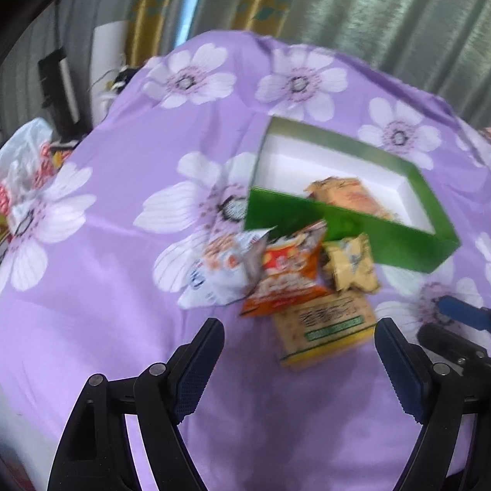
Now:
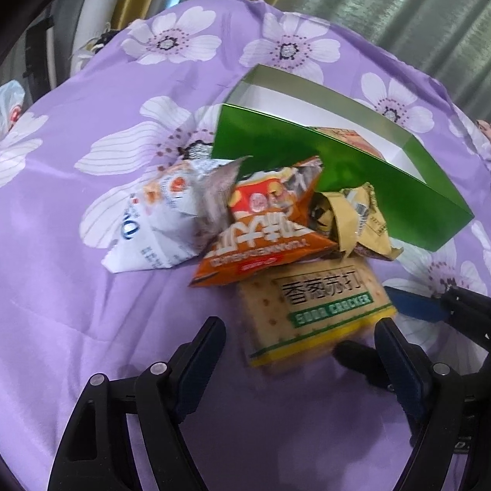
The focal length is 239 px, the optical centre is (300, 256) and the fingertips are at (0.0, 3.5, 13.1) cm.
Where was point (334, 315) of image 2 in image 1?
[336, 332]
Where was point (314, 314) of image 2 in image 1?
[322, 332]
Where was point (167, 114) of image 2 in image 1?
[201, 170]
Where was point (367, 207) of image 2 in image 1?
[359, 255]
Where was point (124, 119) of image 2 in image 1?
[164, 176]
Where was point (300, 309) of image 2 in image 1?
[312, 330]
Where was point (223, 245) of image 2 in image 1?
[260, 291]
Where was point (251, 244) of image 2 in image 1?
[278, 291]
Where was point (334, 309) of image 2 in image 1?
[335, 329]
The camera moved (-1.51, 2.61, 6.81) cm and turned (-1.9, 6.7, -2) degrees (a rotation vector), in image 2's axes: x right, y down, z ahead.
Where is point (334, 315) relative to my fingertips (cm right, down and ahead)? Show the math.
Match in image 1: (336, 332)
Lens distortion: small
Without the rotation = (336, 332) rotated by (1.9, -6.7, 2) degrees = (305, 323)
Disparity in x = 305 - 334 = -29 px
Pixels from centre = 305 - 300 = 5 px
Depth = (focal length × move right - pixels from centre × move ahead) / disparity = (239 × (-1.51) - 5 × 6.81) / (-29) = (-360.89 - 34.05) / (-29) = -394.94 / (-29) = 13.6 cm
Right of the camera = (x - centre x) × depth / focal length = (334 - 300) × 13.6 / 239 = 1.9 cm
Down from the camera = (y - centre y) × depth / focal length = (315 - 256) × 13.6 / 239 = 3.4 cm
Offset = (right, down, depth) - fingertips = (1.9, 3.4, 13.6) - (0.0, 3.5, 13.1) = (1.9, -0.1, 0.5) cm
Between the fingers? maybe
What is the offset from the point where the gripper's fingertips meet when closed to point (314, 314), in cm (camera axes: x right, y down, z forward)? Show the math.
Match in image 1: (322, 332)
Lens distortion: small
Without the rotation = (322, 332) rotated by (1.9, -6.7, 2) degrees = (291, 323)
Disparity in x = 291 - 314 = -23 px
Pixels from centre = 291 - 300 = -9 px
Depth = (focal length × move right - pixels from centre × move ahead) / disparity = (239 × (-1.51) - (-9) × 6.81) / (-23) = (-360.89 - (-61.29)) / (-23) = -299.6 / (-23) = 13.0 cm
Right of the camera = (x - centre x) × depth / focal length = (314 - 300) × 13.0 / 239 = 0.8 cm
Down from the camera = (y - centre y) × depth / focal length = (314 - 256) × 13.0 / 239 = 3.2 cm
Offset = (right, down, depth) - fingertips = (0.8, 3.2, 13.0) - (0.0, 3.5, 13.1) = (0.8, -0.3, -0.1) cm
Between the fingers? yes
